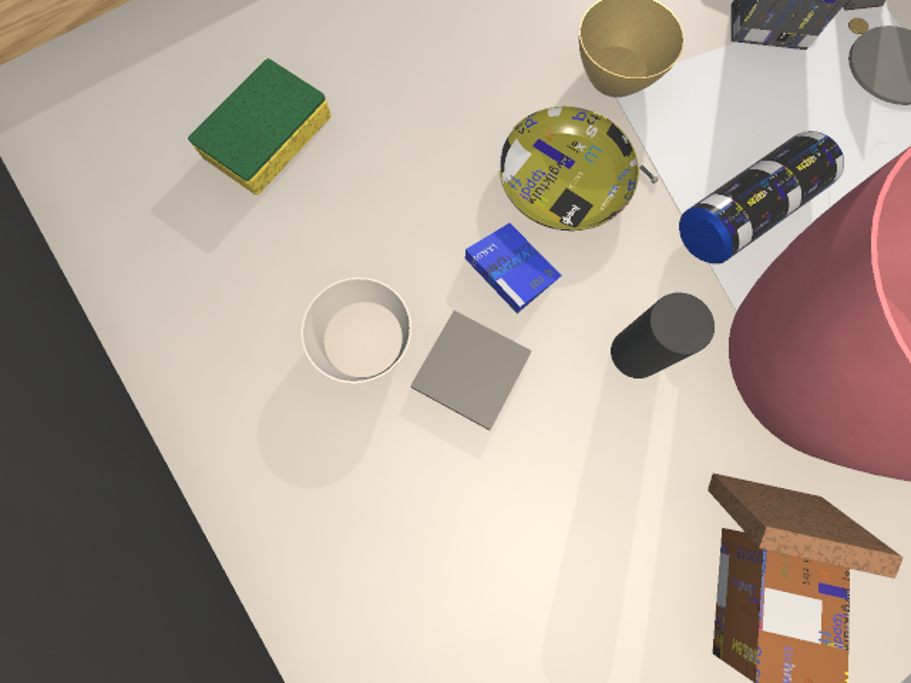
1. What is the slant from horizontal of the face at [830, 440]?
~83°
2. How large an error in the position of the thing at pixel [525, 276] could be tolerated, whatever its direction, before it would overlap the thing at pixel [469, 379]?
~1.0 inches
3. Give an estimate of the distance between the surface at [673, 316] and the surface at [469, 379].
~6.2 inches
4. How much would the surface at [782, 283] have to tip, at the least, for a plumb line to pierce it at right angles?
~85°
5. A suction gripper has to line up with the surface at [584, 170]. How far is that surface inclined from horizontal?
~0°
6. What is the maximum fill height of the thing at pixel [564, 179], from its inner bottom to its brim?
~0.7 inches
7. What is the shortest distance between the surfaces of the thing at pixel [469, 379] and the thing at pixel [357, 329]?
~0.7 inches
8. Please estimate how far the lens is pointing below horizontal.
~75°
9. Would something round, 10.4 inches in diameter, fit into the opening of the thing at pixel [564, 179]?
nope
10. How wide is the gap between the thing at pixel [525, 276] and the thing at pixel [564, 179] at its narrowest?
~0.6 inches
